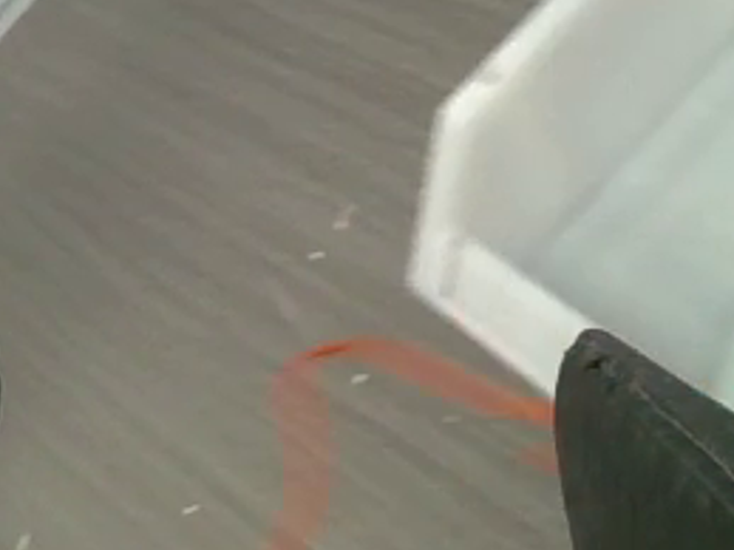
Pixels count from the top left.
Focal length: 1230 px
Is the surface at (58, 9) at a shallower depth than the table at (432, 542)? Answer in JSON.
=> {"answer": false}
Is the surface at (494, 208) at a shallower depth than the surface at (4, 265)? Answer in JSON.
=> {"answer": true}
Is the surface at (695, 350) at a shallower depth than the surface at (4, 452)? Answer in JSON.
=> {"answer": true}
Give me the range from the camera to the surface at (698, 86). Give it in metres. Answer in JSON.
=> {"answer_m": 0.423}
